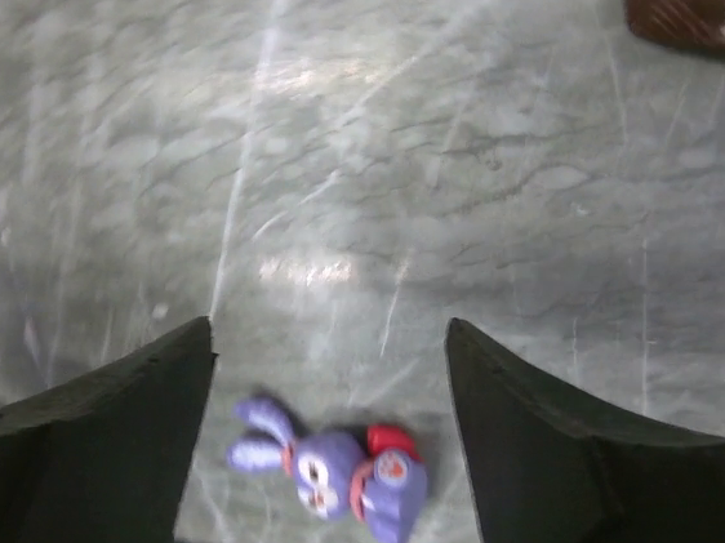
the purple bunny toy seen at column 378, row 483 lateral side relative to the gripper: right
